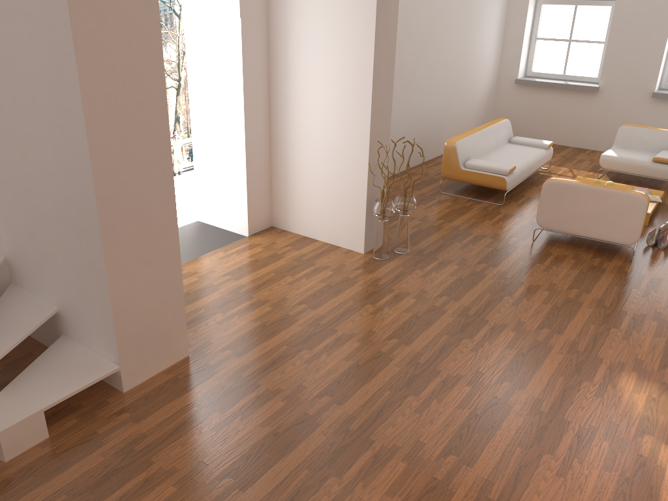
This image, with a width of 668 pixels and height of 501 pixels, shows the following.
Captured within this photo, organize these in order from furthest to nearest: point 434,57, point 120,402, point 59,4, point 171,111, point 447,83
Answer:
point 447,83, point 434,57, point 171,111, point 120,402, point 59,4

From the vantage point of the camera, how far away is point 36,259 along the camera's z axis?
3511 mm

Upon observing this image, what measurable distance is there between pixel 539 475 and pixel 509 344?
1.21m

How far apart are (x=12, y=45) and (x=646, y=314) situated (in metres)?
4.57

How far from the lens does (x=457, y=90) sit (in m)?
8.81

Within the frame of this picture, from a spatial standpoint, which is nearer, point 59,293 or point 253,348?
point 59,293

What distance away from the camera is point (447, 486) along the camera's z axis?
2.80 m

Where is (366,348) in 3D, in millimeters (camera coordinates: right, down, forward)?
(222, 661, 3895)

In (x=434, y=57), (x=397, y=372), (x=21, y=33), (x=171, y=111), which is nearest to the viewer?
(x=21, y=33)

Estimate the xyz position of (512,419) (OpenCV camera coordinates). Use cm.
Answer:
(101, 96, 327)

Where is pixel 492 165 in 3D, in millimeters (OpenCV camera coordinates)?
(1851, -992, 6742)

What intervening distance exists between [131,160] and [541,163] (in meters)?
6.06

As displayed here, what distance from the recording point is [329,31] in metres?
4.83

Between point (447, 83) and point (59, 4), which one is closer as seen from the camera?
point (59, 4)

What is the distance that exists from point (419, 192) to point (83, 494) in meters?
5.27

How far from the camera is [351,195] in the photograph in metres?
5.23

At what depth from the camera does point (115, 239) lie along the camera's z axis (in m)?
3.08

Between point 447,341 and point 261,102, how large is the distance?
2.82 metres

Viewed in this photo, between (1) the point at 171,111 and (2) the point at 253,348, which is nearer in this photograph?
(2) the point at 253,348

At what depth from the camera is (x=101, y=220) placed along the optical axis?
9.77ft

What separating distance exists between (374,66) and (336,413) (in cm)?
283

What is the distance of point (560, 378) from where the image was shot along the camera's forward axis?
3.65 metres

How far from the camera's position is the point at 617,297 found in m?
4.67
